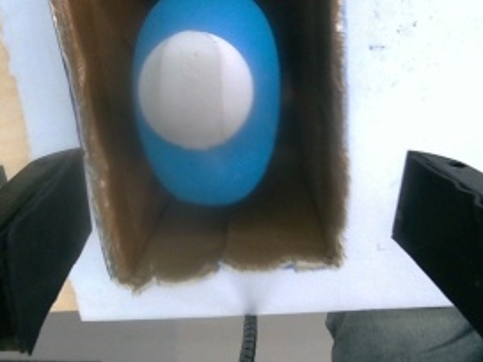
**If the white cap at (199, 91) were picked up and set down at the carton at (121, 164), which way would it have moved across the image: left or right?**
Left

**To reach the carton at (121, 164), which way would the bottle need to slide across the image, right or left?**
Left

**In image coordinates, must the white cap at (199, 91) move up or down to reach the bottle?**
Down

**quick one: in the image, would the carton at (121, 164) go down or up to get to the white cap at (199, 91)?**
Up

**Is the white cap at (199, 91) narrow enough for gripper fingers that max out at 0.07 meters?**
Yes

